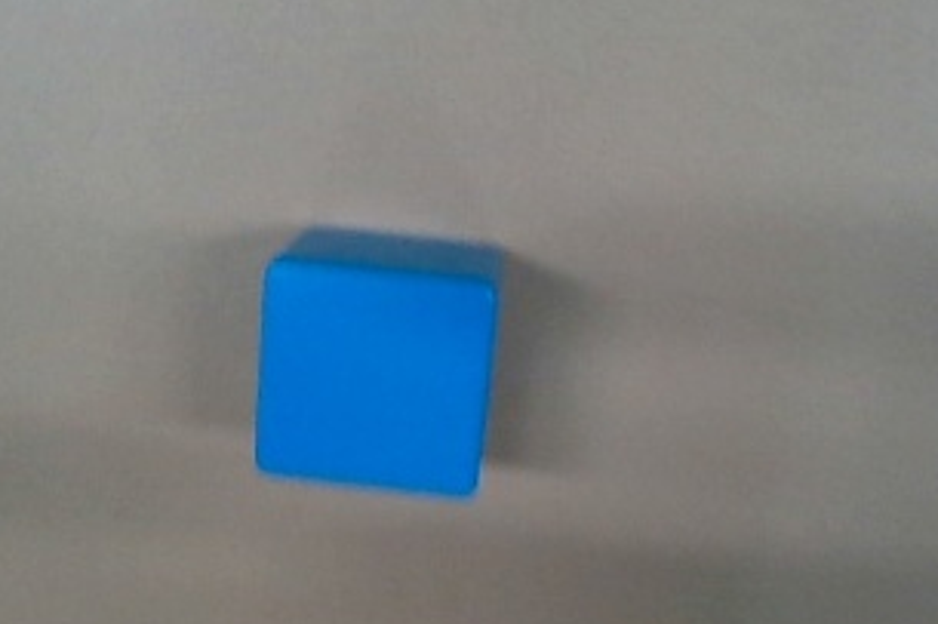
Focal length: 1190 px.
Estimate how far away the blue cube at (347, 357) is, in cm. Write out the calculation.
Actual span ≈ 5.0 cm
Edge pixels: (260, 348), (493, 374)
Span in the image = √((493 - 260)² + (374 - 348)²) = 234 px
Depth = focal length × actual span / span in the image = 1190 × 5.0 / 234 = 25.4 cm
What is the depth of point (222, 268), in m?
0.302
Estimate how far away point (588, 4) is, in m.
0.279
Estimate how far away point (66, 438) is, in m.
0.318
